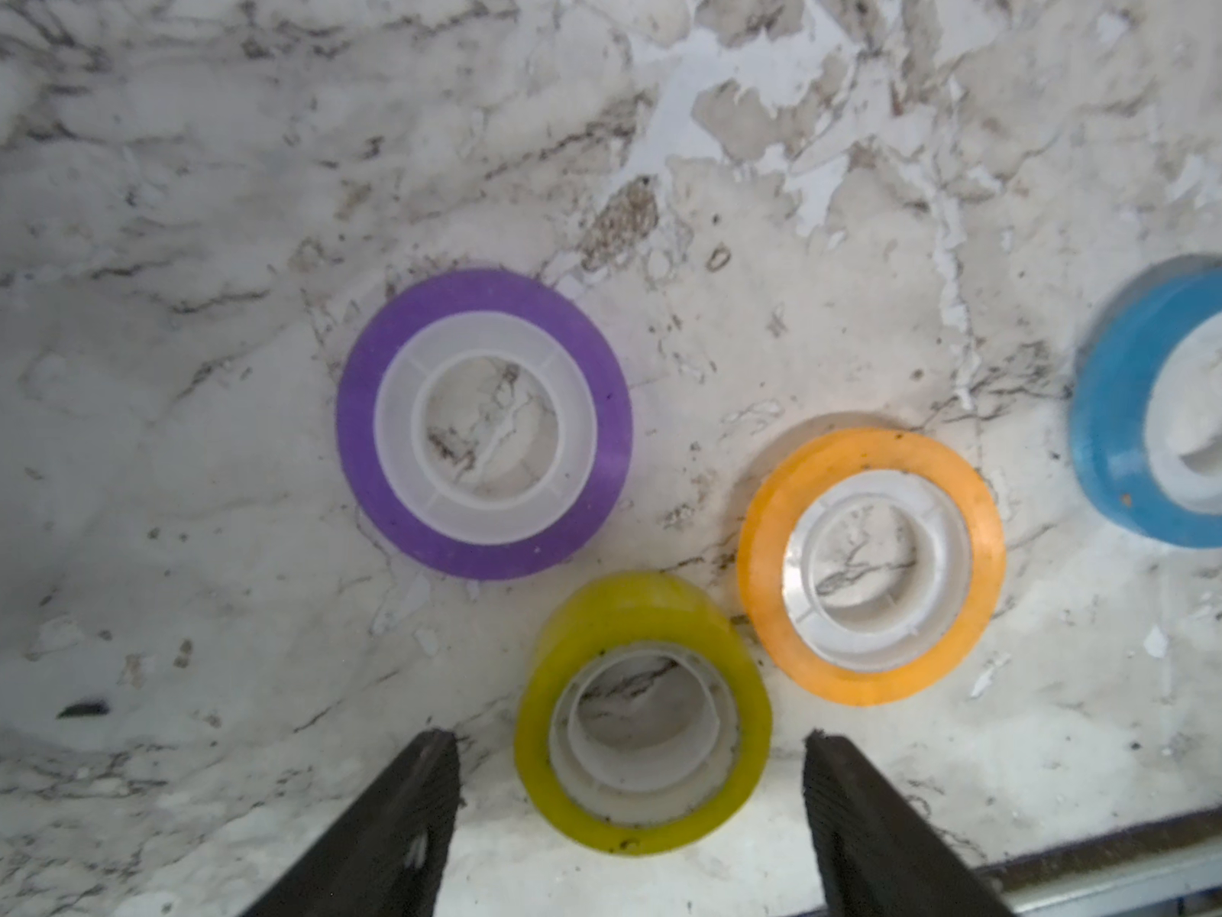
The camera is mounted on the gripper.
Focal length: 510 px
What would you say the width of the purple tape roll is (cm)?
5.4 cm
